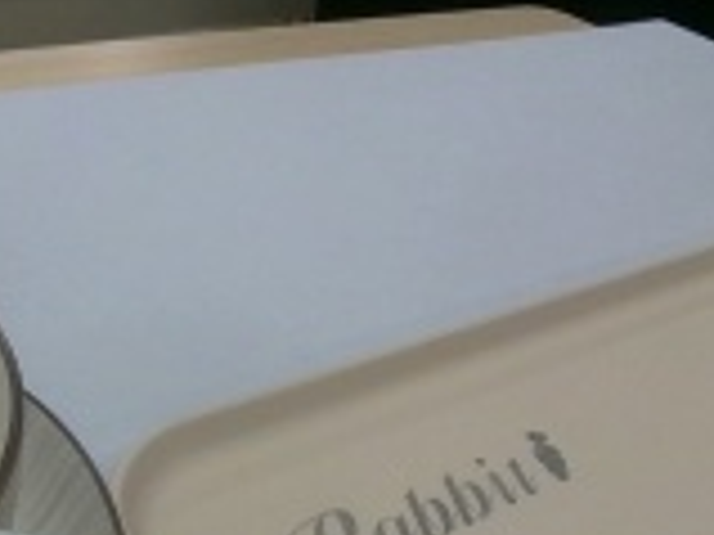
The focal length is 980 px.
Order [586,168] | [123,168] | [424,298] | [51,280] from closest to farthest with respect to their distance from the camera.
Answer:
[51,280] → [424,298] → [123,168] → [586,168]

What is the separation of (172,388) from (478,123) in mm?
268

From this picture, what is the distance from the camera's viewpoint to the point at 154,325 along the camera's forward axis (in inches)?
11.72

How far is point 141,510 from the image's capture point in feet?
0.734

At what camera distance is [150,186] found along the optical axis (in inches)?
14.75

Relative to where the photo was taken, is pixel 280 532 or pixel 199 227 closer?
pixel 280 532

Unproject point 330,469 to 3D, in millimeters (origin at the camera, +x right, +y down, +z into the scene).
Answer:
(-7, 53, 253)

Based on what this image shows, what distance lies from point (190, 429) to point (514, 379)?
4.30 inches

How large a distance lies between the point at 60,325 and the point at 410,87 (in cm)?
28.3

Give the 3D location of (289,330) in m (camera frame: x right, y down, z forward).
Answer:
(-0.022, 0.020, 0.309)

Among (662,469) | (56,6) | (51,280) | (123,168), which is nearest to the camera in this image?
(662,469)

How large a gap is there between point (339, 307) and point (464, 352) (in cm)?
4.6

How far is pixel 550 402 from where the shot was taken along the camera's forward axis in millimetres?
298

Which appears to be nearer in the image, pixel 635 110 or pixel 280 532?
pixel 280 532

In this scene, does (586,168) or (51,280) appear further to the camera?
(586,168)

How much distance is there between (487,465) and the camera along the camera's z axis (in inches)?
10.53

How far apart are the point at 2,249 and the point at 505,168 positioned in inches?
9.15

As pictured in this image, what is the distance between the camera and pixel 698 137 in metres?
0.534

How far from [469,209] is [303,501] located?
197mm

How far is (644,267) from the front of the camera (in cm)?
36.5

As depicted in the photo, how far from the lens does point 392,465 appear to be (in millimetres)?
259

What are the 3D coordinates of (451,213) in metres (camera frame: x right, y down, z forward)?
(0.037, -0.021, 0.404)

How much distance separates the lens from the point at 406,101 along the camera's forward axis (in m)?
0.504
